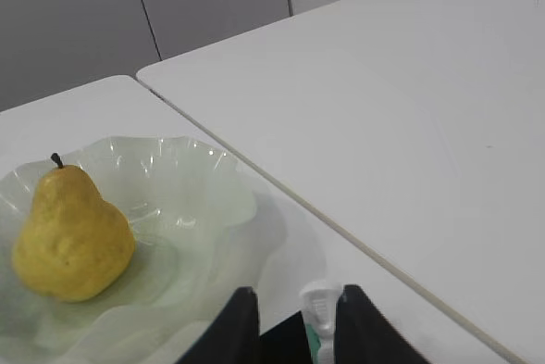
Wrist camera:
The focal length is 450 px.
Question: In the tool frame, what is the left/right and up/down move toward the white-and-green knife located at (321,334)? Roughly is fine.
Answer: 1 cm to the right and 3 cm down

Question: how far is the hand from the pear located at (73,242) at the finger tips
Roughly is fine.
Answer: 22 cm

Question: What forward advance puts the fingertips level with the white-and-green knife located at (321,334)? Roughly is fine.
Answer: 2 cm

